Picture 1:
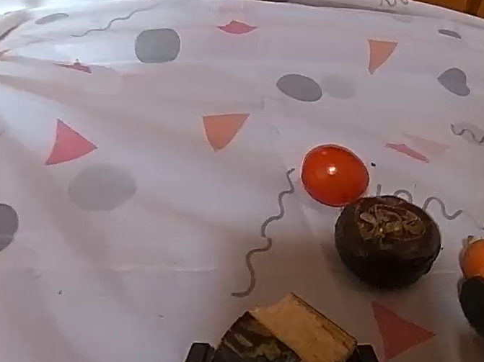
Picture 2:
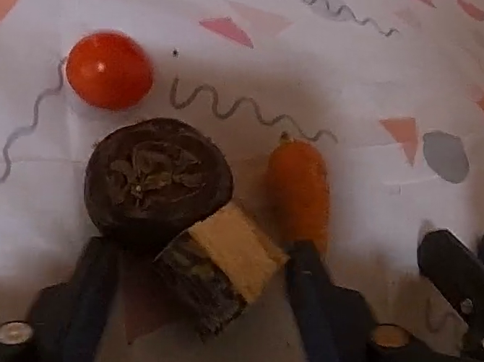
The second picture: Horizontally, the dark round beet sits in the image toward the left.
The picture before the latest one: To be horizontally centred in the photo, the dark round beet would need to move left.
